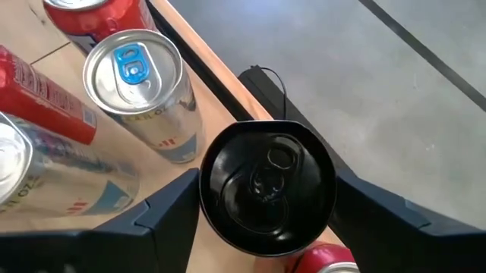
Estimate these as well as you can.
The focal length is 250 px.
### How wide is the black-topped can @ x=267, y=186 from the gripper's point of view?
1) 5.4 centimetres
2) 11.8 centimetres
1)

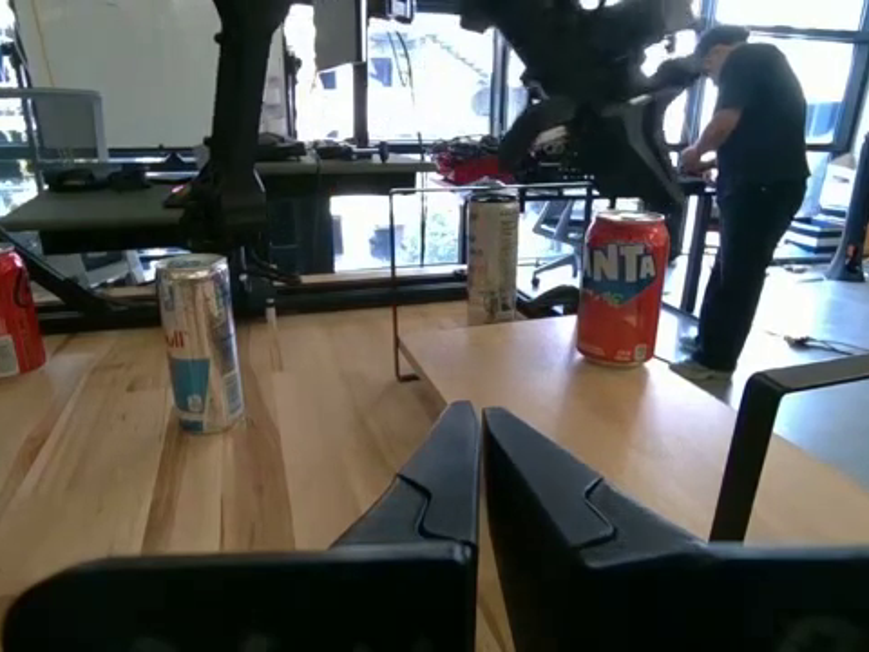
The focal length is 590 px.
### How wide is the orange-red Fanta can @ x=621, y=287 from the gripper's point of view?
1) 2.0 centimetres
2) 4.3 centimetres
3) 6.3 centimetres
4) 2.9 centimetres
3)

